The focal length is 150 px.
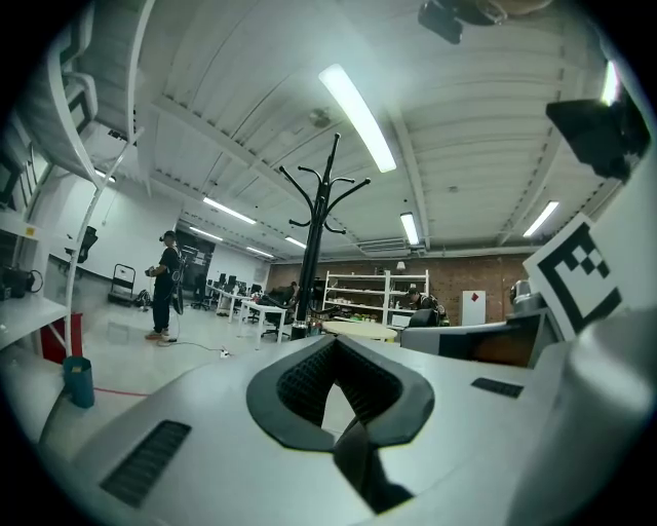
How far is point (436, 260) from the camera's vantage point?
367.3 centimetres

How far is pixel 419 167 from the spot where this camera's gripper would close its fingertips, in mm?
2396

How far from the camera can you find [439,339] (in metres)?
0.106

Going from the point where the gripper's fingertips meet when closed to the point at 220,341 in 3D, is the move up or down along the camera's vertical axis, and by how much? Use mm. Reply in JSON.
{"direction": "down", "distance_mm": 1368}

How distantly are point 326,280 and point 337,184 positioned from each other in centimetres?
302.7

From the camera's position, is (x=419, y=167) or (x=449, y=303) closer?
(x=419, y=167)

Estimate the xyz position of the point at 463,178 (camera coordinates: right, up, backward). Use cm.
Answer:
(187.9, 117.6, -163.3)

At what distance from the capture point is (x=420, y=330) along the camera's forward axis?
12.7 cm

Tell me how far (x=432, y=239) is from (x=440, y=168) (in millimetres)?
2244

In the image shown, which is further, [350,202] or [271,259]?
[271,259]

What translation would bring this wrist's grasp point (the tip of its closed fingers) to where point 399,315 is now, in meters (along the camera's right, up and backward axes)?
(1.640, -1.247, -3.286)

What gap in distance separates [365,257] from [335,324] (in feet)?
9.570

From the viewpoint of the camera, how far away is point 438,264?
3.616 m

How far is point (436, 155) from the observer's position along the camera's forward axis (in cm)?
147.0

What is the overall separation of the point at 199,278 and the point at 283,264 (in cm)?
292.0

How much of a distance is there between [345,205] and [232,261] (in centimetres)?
402.3

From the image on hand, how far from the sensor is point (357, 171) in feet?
6.683

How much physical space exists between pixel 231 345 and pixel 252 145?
10.393ft

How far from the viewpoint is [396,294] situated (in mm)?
3589

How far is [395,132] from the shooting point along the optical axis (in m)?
1.205

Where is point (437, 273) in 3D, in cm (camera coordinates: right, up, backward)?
(279.7, -32.7, -357.0)

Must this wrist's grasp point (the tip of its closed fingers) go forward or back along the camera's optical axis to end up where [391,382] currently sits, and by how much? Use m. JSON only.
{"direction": "back", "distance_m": 0.053}

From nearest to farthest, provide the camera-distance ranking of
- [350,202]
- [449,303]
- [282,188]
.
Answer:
[282,188] → [350,202] → [449,303]

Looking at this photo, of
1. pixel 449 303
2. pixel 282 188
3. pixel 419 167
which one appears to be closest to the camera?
pixel 419 167

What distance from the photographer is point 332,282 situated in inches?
191.31

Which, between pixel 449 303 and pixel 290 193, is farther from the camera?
pixel 449 303

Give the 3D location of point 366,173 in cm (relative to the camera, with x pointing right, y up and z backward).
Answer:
(53.0, 128.2, -204.4)
